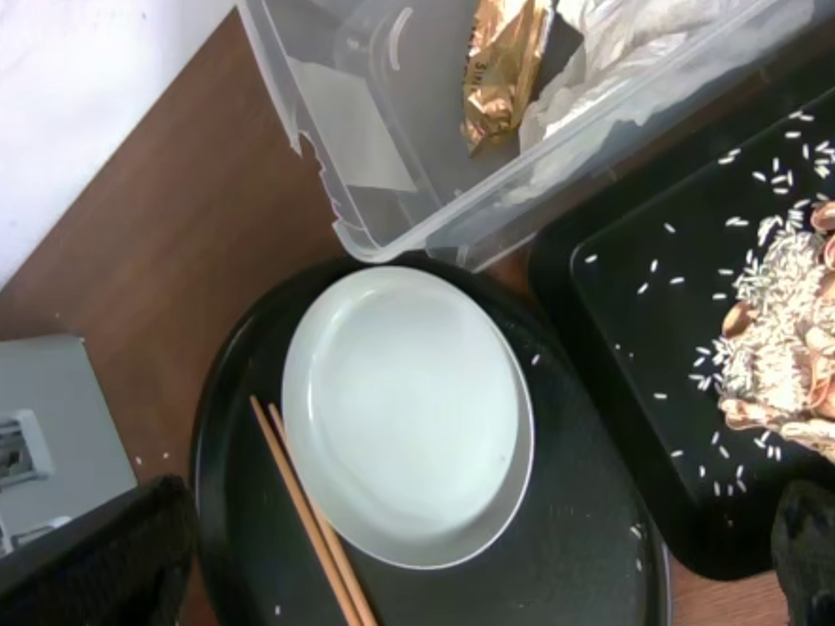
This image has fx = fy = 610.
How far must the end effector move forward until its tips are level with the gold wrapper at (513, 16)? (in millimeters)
~274 mm
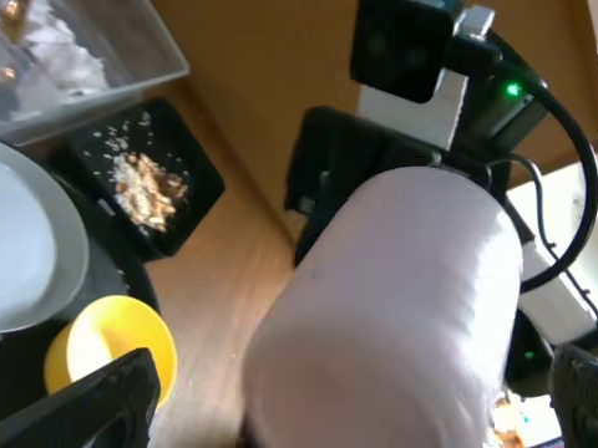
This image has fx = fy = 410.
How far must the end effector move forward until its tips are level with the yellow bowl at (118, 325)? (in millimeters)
~263 mm
